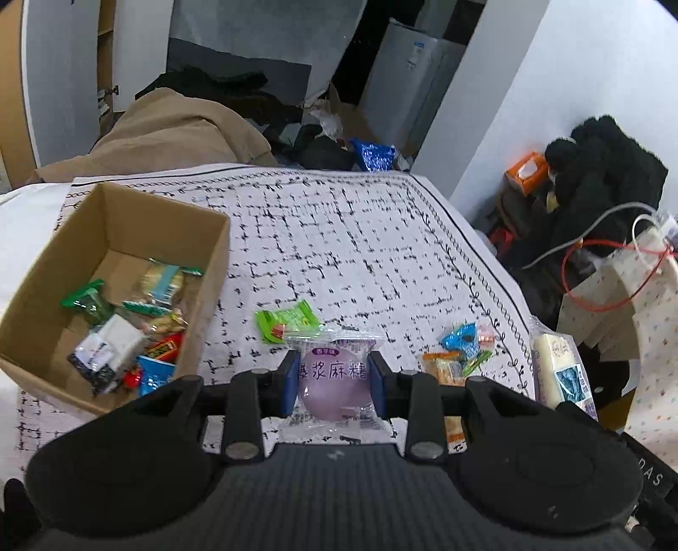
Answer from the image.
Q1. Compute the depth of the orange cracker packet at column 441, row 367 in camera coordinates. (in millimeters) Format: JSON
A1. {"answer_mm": 310}

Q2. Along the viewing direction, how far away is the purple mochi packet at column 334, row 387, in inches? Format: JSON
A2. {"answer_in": 5.2}

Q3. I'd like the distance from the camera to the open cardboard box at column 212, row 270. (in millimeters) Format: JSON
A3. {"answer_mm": 239}

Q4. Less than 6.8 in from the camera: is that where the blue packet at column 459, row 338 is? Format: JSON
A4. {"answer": false}

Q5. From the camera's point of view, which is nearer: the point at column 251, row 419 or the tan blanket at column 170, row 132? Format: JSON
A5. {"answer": "point at column 251, row 419"}

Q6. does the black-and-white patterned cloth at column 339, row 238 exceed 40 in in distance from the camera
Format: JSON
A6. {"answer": false}

